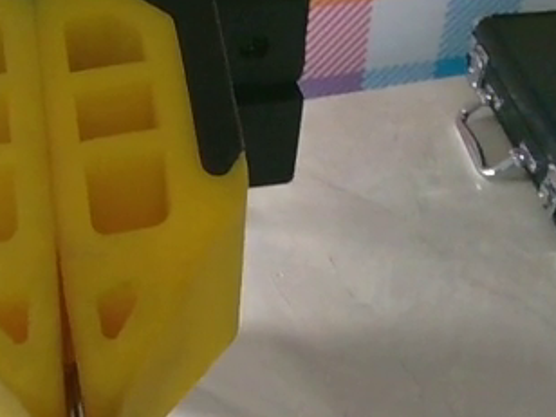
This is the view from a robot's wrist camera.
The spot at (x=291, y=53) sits 5.8 in from the camera.
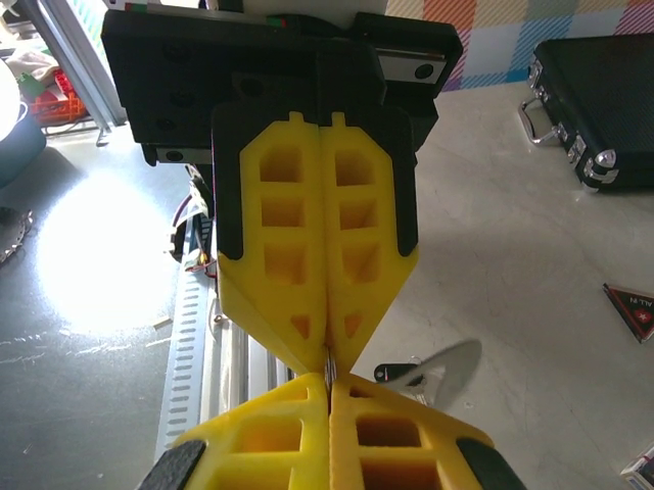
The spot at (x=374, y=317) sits 3.9 in from the camera.
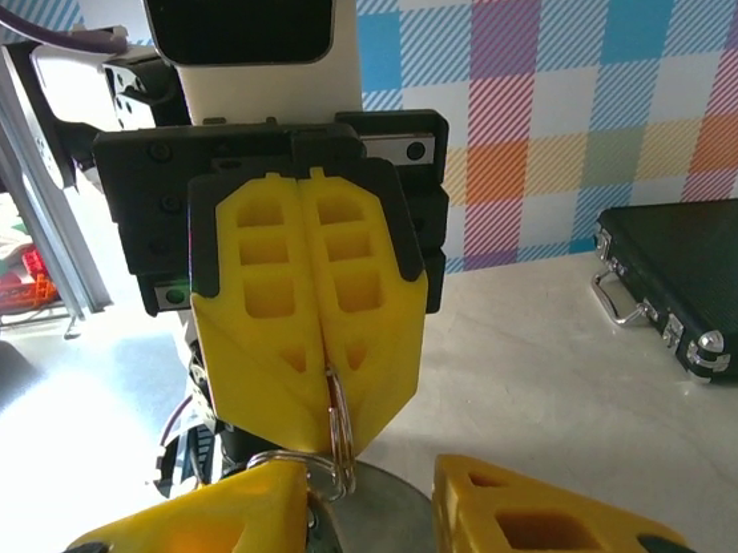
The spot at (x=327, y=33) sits 5.1 in from the camera.
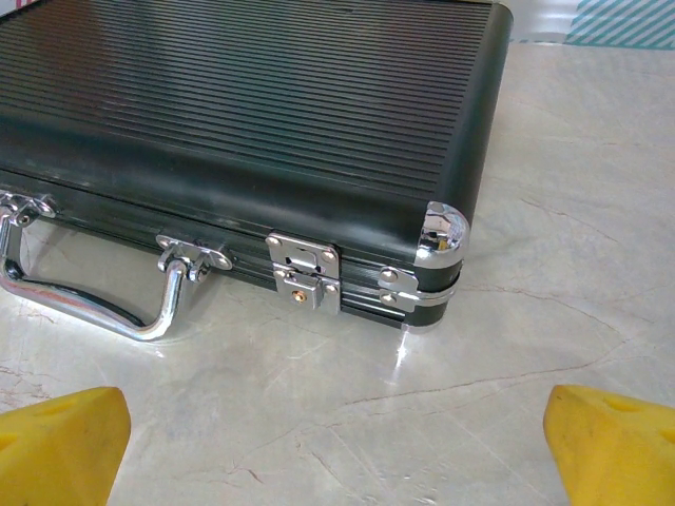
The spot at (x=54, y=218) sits 7.8 in from the camera.
